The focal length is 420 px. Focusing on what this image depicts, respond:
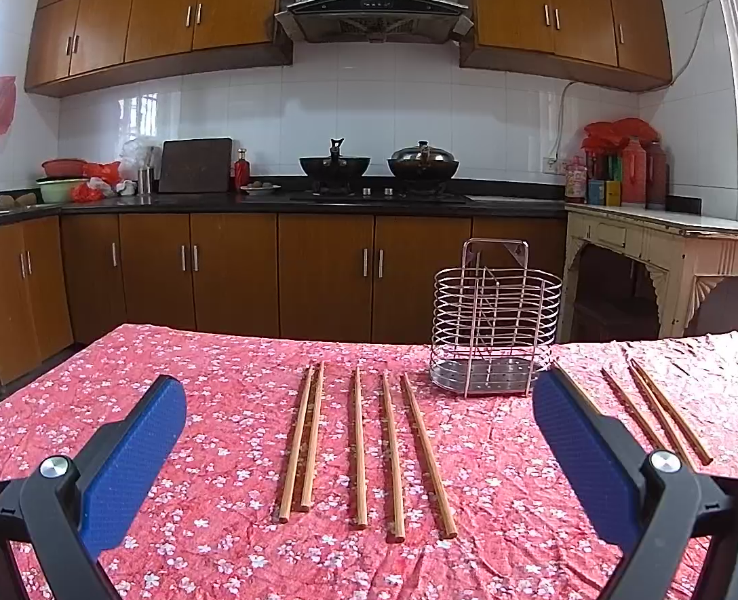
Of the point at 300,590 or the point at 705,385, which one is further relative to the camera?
the point at 705,385

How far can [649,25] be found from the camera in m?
1.419

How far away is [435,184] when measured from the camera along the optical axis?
1.753m

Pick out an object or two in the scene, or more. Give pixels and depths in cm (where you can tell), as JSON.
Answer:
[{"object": "red flowered cloth", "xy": [240, 560], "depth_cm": 22.4}, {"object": "wire utensil holder", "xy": [494, 335]}, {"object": "cream side table", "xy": [694, 249], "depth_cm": 75.9}]

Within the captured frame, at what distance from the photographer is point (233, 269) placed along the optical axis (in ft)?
5.291

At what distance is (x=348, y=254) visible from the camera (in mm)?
1586

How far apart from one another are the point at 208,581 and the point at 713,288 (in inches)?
44.84

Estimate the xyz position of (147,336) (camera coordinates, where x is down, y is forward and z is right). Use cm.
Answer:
(6.1, 55.5, -32.4)

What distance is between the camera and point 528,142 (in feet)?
6.467

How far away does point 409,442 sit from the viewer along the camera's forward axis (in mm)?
372

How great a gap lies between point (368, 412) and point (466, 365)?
5.95 inches

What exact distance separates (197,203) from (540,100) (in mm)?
1777

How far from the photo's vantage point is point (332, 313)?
1.658 meters

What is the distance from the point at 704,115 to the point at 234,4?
2.248 meters

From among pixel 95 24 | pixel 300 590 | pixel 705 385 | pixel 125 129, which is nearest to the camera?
pixel 300 590

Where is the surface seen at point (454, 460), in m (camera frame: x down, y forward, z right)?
(0.142, 0.344, 0.074)

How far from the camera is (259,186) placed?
196.9cm

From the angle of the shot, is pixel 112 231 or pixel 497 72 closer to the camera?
pixel 112 231
